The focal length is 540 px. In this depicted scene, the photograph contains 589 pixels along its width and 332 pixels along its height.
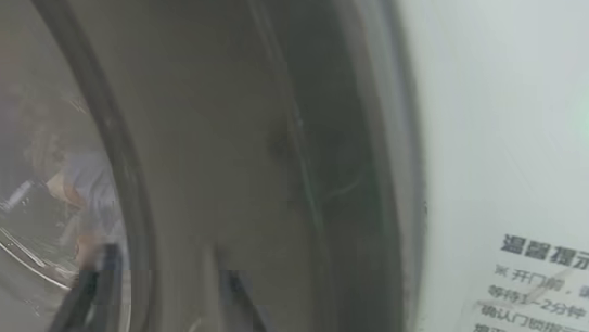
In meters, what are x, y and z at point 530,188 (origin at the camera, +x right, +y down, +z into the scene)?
(0.048, 0.005, 0.126)

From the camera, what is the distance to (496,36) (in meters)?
0.115

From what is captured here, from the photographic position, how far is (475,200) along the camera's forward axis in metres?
0.131

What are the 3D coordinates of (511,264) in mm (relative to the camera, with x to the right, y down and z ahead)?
(47, 22, 135)

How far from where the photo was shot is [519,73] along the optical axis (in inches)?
4.59

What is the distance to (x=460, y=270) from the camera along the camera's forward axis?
140 millimetres

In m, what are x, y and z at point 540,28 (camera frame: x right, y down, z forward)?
(0.044, -0.025, 0.112)

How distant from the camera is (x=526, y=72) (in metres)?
0.116

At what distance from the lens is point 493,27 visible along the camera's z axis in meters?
0.115

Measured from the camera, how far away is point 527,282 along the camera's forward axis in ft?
0.445

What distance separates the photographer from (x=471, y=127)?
0.407 ft

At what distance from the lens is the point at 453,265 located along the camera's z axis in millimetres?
140
